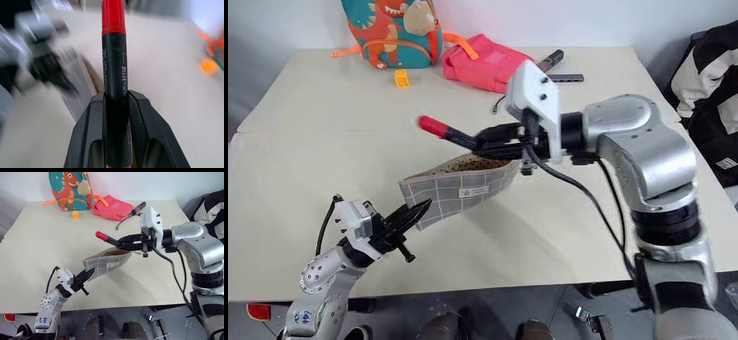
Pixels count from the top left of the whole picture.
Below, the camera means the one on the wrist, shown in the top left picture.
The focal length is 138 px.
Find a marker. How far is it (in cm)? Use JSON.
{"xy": [115, 84], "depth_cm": 9.1}
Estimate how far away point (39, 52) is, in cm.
21.3
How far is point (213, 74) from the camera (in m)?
0.451
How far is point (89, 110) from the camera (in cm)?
7.2
